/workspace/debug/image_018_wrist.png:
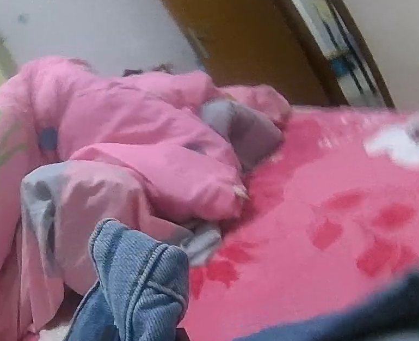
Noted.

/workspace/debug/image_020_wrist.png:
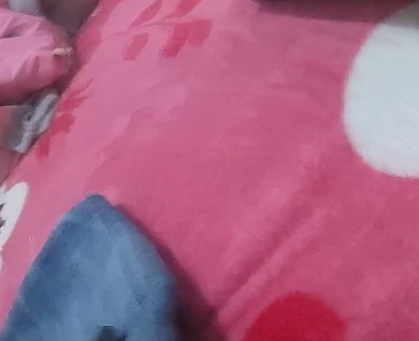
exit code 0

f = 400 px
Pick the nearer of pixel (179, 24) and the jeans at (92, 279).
The jeans at (92, 279).

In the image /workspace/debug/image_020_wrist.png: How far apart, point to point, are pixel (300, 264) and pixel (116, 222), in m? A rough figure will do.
0.1 meters.

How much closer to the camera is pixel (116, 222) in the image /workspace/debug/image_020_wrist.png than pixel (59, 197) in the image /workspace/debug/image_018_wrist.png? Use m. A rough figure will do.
0.3 meters.

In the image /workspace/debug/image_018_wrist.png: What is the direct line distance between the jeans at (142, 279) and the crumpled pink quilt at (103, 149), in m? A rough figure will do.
0.5 meters.

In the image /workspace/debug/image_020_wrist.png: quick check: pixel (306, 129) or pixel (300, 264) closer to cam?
Pixel (300, 264).

